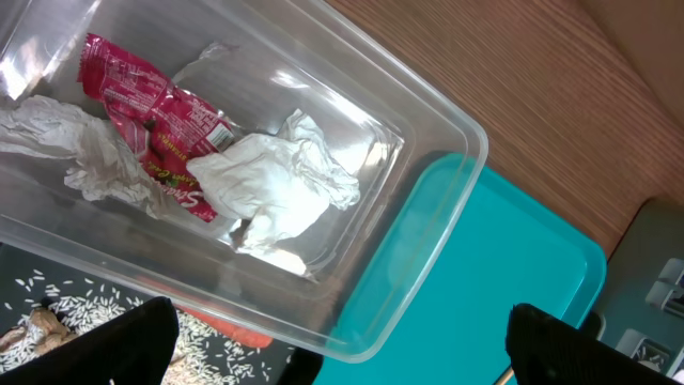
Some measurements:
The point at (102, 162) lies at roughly 9.2 inches from the camera.
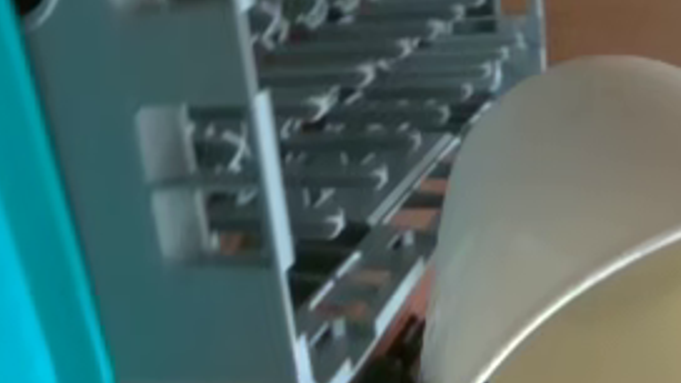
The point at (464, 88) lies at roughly 24.3 inches from the camera.
